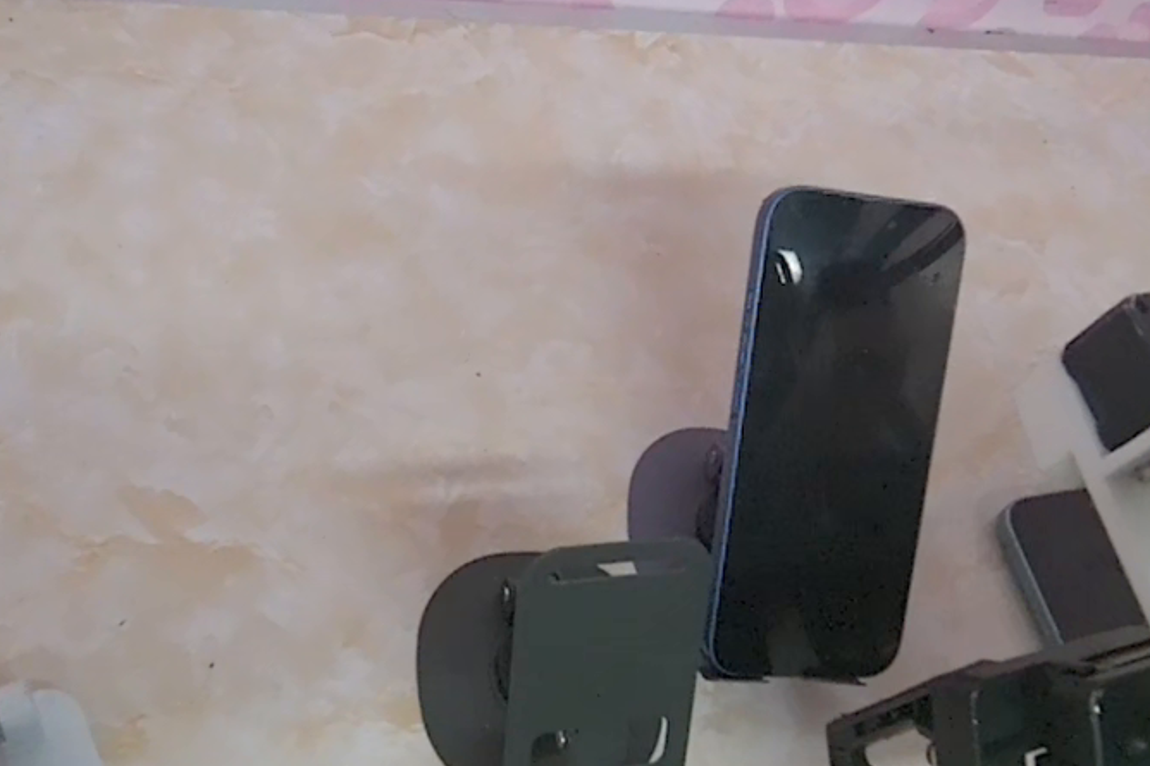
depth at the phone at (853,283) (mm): 360
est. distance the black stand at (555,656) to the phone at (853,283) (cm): 14.4
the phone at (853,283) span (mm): 146
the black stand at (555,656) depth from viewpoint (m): 0.318
